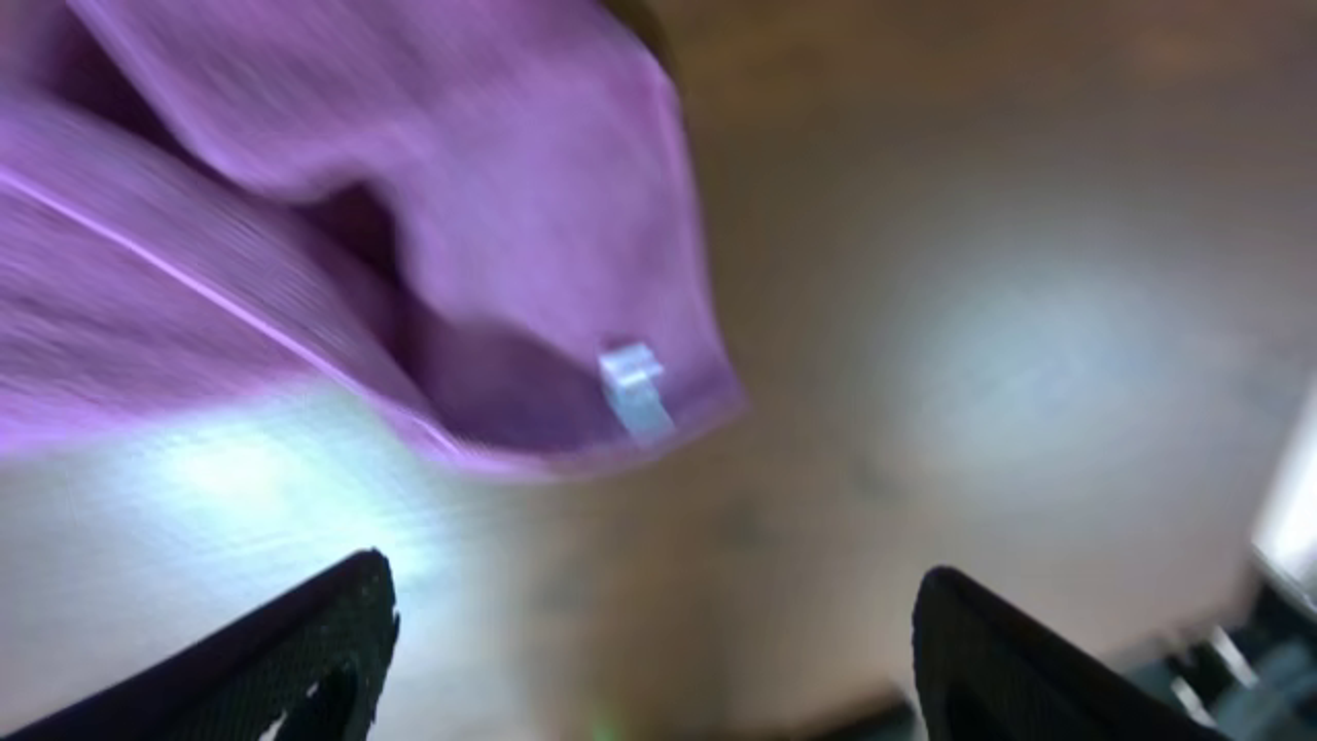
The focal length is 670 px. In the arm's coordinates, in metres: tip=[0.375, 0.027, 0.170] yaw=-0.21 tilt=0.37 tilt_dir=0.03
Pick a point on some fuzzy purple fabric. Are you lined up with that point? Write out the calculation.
Fuzzy purple fabric: pixel (354, 192)
Going straight down, the gripper lands at: (496, 321)
Error right in the image: about -0.041 m
Error up in the image: about 0.047 m
Image right, in the arm's axes = (cos(yaw), sin(yaw)) = (cos(-0.21), sin(-0.21)) = (0.978, -0.208)
Image up, in the arm's axes = (-sin(yaw), cos(yaw)) = (0.208, 0.978)
Move = error right * image right + error up * image up = -0.041 * (0.978, -0.208) + 0.047 * (0.208, 0.978) = (-0.030, 0.054) m
Goal = tip + move = (0.375, 0.027) + (-0.030, 0.054) = (0.345, 0.081) m
Length of the move = sqrt((-0.030)^2 + 0.054^2) = 0.062 m
Lined up (within 0.02 m)? 0.062 >= 0.02, so no
